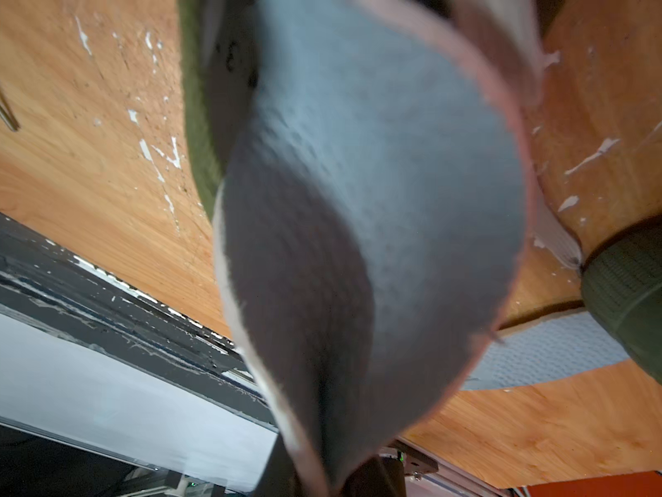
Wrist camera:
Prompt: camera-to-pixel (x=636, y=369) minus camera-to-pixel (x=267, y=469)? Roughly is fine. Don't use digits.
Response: Seven inches.

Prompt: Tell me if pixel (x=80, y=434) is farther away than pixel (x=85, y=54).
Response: Yes.

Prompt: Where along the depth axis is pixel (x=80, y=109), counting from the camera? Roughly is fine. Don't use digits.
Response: Five inches.

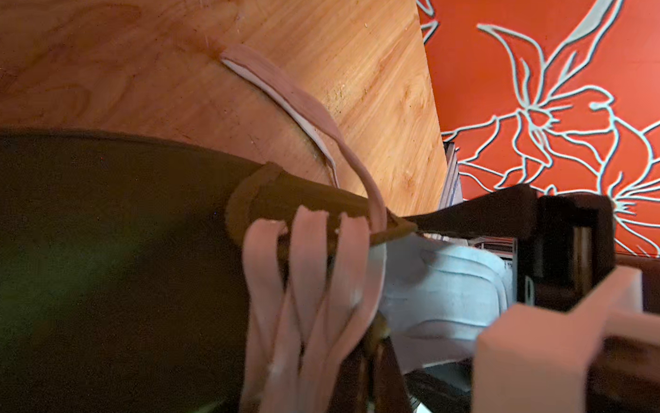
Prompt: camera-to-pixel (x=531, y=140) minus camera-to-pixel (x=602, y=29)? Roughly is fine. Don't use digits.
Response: Six inches.

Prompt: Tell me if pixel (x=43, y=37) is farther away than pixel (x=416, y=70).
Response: No.

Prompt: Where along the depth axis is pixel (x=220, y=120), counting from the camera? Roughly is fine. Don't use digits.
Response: Seven inches.

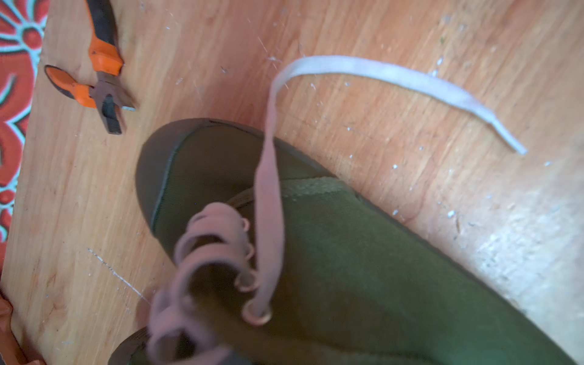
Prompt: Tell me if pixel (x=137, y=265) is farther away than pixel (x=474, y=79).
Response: Yes.

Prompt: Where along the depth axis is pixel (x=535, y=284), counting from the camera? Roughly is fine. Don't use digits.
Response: Four inches.

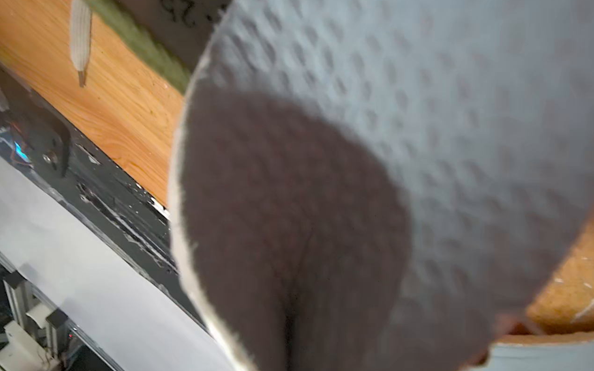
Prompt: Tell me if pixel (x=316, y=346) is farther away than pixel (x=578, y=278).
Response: No.

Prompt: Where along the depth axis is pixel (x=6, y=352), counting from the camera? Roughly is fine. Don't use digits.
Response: Thirty-one inches.

